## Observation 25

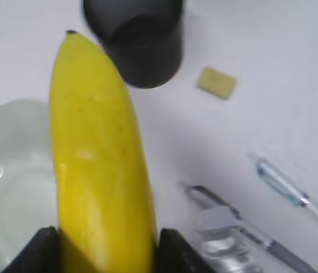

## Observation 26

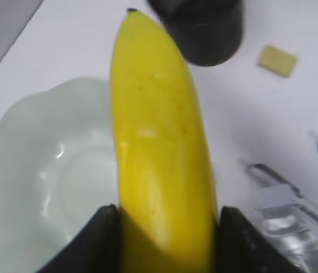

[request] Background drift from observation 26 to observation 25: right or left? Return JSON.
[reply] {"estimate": "left"}
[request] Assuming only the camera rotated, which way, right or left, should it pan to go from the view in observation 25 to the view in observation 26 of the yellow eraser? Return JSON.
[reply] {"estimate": "left"}
